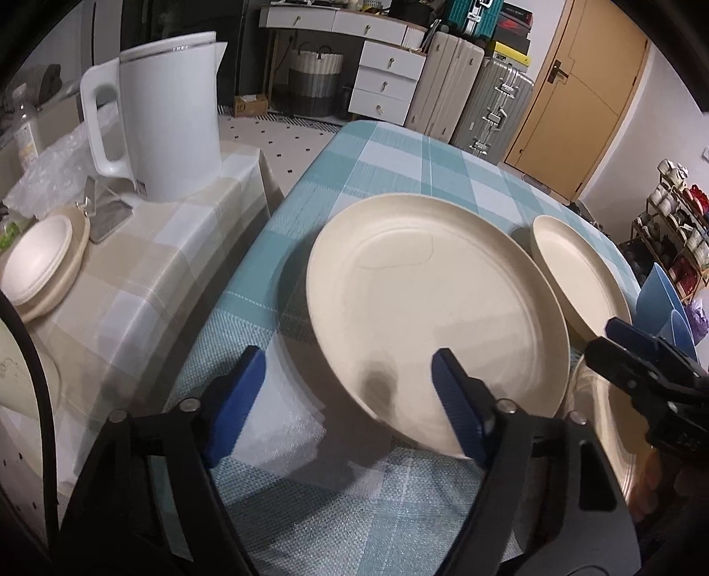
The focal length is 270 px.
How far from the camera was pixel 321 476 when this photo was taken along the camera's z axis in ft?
0.387

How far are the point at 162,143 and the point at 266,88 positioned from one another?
1859mm

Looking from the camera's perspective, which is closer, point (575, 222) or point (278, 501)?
point (278, 501)

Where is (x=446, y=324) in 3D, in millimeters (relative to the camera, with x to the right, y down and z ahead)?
(77, 36, 198)

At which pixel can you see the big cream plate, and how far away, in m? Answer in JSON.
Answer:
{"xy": [434, 319], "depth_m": 0.198}

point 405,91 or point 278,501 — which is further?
point 405,91

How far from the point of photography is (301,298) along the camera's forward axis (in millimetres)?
188

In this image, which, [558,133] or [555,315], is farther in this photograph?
[558,133]

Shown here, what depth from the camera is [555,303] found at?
0.198 metres

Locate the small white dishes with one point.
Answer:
(38, 262)

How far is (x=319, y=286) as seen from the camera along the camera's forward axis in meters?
0.173

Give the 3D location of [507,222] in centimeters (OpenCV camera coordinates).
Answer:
(22.5, -7.8, 32.8)

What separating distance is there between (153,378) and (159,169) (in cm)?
30.7

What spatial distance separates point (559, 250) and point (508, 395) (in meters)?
0.290

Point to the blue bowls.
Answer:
(665, 297)

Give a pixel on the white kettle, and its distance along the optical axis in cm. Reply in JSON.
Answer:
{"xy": [169, 115], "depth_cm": 27.2}

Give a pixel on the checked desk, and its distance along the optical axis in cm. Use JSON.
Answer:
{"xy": [399, 177], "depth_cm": 32.9}

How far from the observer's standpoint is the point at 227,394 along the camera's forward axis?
0.076m

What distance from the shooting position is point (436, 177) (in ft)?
1.169

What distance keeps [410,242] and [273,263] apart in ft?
0.405

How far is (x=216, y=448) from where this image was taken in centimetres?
6.0

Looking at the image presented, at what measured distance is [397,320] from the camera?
0.630ft
